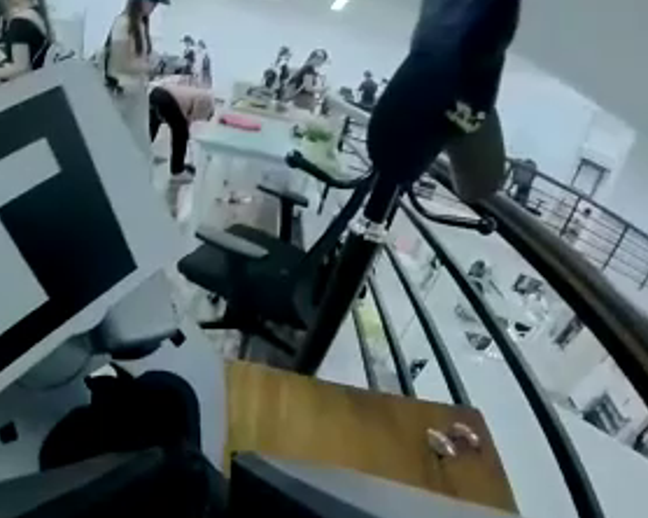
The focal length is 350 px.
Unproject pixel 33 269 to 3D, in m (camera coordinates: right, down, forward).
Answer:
(-0.064, 0.002, 0.061)

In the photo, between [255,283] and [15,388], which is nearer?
[15,388]

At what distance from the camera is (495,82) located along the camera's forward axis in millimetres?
382

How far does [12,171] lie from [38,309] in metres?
0.034

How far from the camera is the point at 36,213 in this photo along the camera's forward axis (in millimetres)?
59

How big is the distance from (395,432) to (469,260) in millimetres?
4532

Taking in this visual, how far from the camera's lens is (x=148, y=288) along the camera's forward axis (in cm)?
9.6

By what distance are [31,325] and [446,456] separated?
59.1 centimetres

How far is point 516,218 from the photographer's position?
2.642ft

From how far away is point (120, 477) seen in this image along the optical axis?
68 millimetres

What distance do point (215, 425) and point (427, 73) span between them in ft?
1.153

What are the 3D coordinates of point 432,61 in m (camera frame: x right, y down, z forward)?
(0.112, -0.185, 0.331)

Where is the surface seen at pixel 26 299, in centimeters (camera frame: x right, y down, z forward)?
(-6.6, 0.9, 6.0)

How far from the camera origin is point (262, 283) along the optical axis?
3.985 feet

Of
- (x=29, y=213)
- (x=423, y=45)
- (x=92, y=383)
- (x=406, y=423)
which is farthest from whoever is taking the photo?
(x=406, y=423)

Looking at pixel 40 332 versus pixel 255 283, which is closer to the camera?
pixel 40 332

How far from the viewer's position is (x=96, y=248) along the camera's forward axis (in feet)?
0.248

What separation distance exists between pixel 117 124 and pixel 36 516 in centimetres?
9.4

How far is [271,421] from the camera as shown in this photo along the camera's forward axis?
453mm

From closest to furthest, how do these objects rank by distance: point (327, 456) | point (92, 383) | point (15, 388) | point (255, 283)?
point (15, 388), point (92, 383), point (327, 456), point (255, 283)

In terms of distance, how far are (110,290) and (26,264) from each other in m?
0.025

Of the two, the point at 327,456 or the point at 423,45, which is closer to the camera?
the point at 423,45

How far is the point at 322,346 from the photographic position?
1.936 ft
